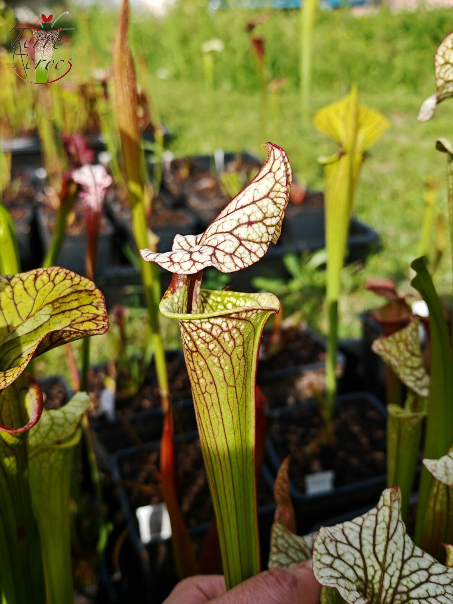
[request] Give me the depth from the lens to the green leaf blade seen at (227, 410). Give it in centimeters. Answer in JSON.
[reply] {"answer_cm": 44.8}
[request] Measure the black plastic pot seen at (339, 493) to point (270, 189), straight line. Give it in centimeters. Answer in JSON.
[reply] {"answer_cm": 44.9}
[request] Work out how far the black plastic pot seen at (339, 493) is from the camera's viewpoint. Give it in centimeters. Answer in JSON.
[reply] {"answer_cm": 78.8}
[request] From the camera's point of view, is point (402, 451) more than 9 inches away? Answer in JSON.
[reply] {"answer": true}
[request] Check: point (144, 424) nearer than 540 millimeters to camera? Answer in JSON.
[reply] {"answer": false}
